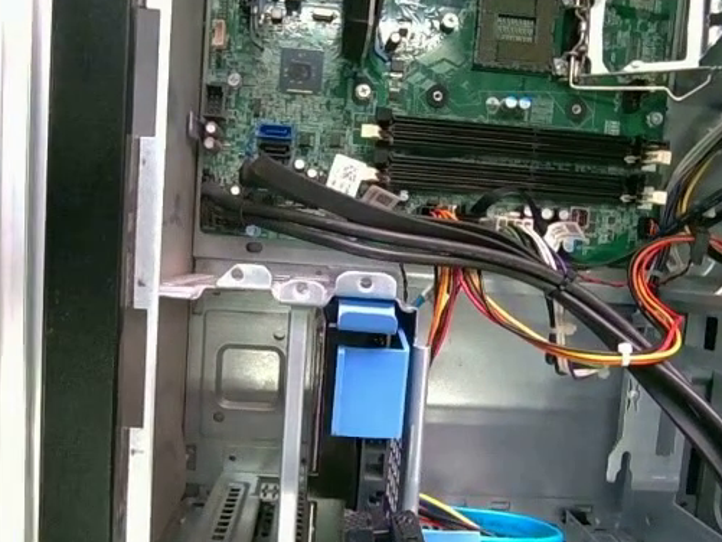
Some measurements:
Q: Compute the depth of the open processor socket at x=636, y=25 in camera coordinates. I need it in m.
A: 0.311 m
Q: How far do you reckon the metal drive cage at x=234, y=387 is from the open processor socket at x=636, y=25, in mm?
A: 291 mm
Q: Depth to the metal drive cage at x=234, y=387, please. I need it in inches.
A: 12.4 in
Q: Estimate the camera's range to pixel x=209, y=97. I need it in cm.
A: 28.8 cm
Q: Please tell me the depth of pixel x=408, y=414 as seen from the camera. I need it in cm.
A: 17.6 cm
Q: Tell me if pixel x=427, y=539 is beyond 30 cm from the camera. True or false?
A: False
